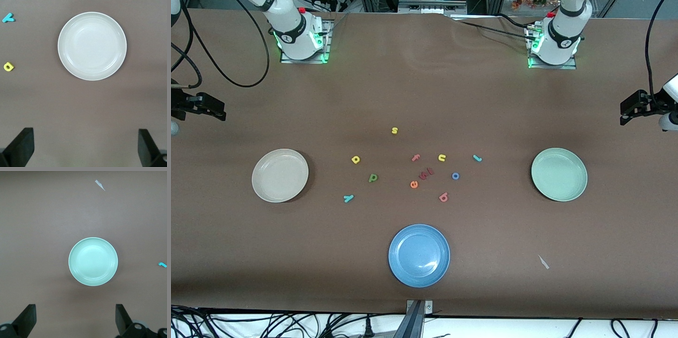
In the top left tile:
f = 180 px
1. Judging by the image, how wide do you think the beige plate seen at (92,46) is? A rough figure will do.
Something like 0.20 metres.
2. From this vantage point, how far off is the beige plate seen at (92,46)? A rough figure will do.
Somewhere near 0.53 metres.
